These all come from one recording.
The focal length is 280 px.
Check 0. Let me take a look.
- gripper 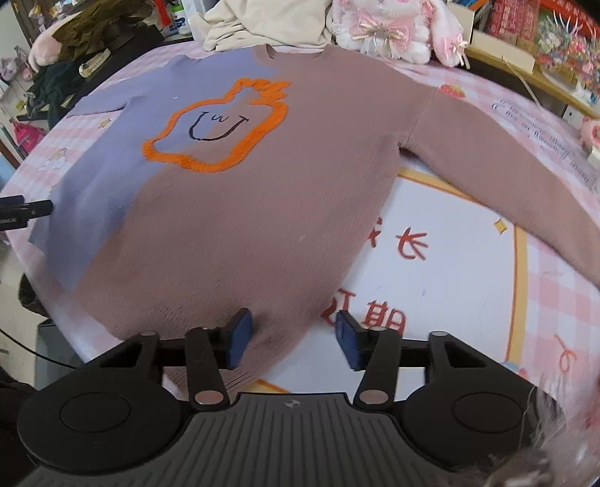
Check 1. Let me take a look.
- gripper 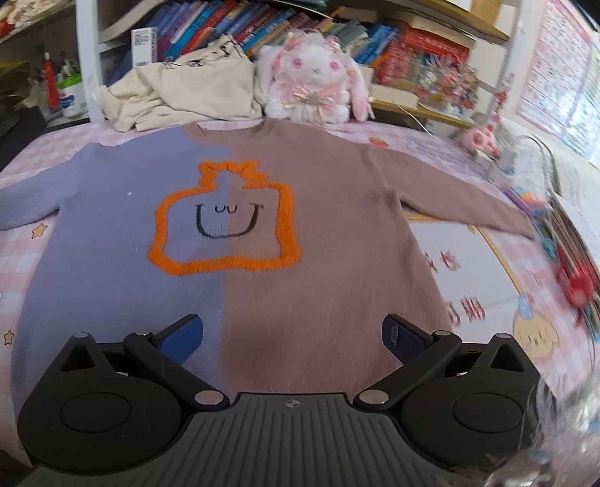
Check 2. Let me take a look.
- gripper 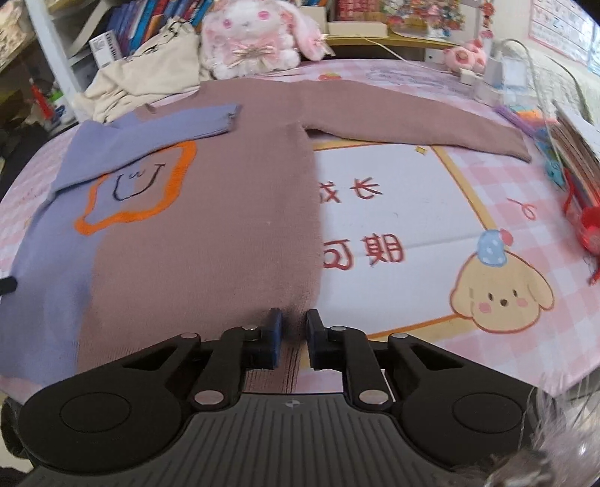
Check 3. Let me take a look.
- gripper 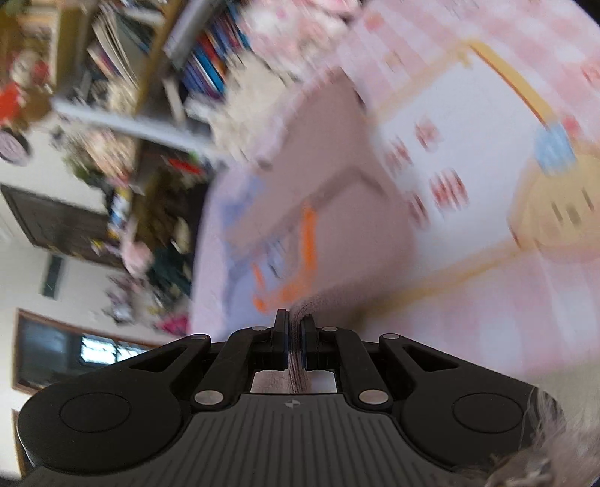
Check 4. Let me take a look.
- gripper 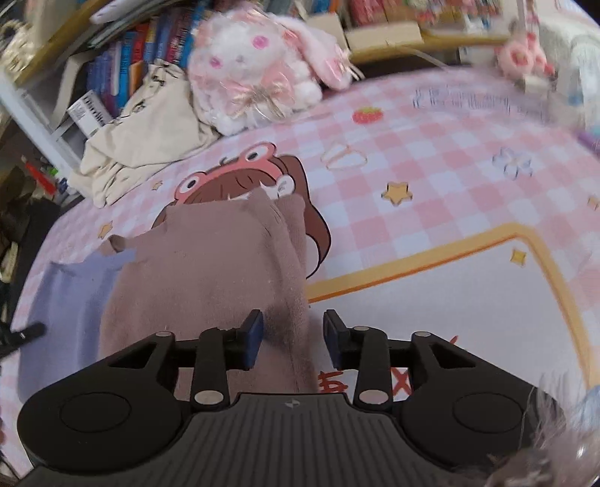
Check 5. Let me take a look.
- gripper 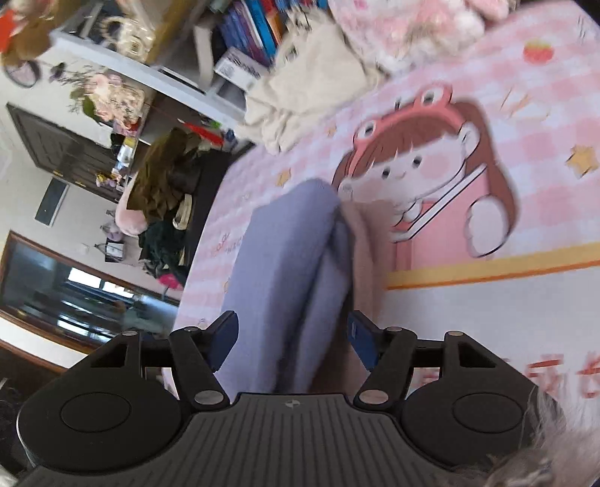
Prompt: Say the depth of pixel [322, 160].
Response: 37.3 centimeters

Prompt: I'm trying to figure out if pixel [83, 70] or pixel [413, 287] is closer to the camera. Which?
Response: pixel [413, 287]

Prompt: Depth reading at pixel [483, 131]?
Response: 18.2 centimeters

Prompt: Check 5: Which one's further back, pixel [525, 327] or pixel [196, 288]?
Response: pixel [196, 288]

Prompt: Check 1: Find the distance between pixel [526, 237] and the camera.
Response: 33.5 centimeters

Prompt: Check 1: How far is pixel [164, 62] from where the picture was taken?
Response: 42.4 centimeters

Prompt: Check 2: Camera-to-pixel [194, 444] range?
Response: 4.1 centimeters

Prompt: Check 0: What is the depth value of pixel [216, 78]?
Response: 34.4 centimeters

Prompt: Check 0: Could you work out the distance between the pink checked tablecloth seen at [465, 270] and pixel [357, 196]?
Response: 9.9 centimeters

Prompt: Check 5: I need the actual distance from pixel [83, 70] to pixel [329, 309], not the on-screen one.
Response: 98.2 centimeters

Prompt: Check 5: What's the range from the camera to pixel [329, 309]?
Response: 20.5 centimeters

